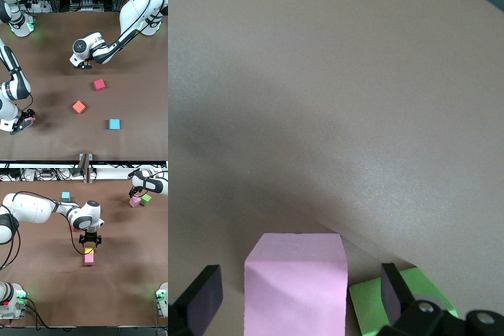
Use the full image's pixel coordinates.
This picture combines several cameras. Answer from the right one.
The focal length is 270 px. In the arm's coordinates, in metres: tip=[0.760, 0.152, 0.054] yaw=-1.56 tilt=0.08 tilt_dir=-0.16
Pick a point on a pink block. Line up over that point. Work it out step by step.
Pink block: at (296, 283)
Where the gripper would land: (302, 267)
Offset right in the image ≈ -0.003 m
Offset up in the image ≈ -0.009 m
Image right, in the arm's axes = (cos(yaw), sin(yaw)) = (cos(-1.56), sin(-1.56)) = (0.011, -1.000)
Image up, in the arm's axes = (-sin(yaw), cos(yaw)) = (1.000, 0.011)
Move = offset right · image right + offset up · image up = -0.003 · (0.011, -1.000) + (-0.009) · (1.000, 0.011) = (-0.009, 0.003) m
New position = tip + move = (0.760, 0.152) + (-0.009, 0.003) = (0.751, 0.155) m
Distance to move = √((-0.009)² + 0.003²) = 0.009 m
Lined up before moving (within 0.02 m)? 0.009 < 0.02, so yes
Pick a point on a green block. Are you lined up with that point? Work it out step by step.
Green block: at (371, 301)
Where the gripper would land: (302, 267)
Offset right in the image ≈ 0.049 m
Offset up in the image ≈ -0.039 m
Image right, in the arm's axes = (cos(yaw), sin(yaw)) = (cos(-1.56), sin(-1.56)) = (0.011, -1.000)
Image up, in the arm's axes = (-sin(yaw), cos(yaw)) = (1.000, 0.011)
Move = offset right · image right + offset up · image up = 0.049 · (0.011, -1.000) + (-0.039) · (1.000, 0.011) = (-0.038, -0.049) m
New position = tip + move = (0.760, 0.152) + (-0.038, -0.049) = (0.722, 0.103) m
Distance to move = √((-0.038)² + (-0.049)²) = 0.062 m
Lined up (within 0.02 m)? 0.062 ≥ 0.02, so no
